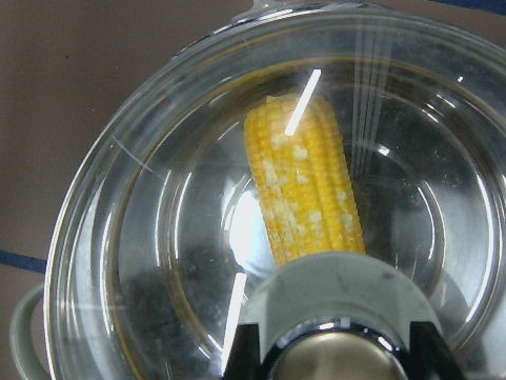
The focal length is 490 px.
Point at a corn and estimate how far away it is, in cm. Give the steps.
Position in the image: (299, 170)
Endpoints: (256, 188), (346, 168)
Apparent size = sqrt((346 - 256)^2 + (188 - 168)^2) = 92 px
Real size ≈ 4.7 cm
Distance from the camera = focal length * real size / apparent size = 490 * 4.7 / 92 = 25.0 cm
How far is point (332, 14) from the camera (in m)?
0.201
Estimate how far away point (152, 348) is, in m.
0.248
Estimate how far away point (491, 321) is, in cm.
26.0
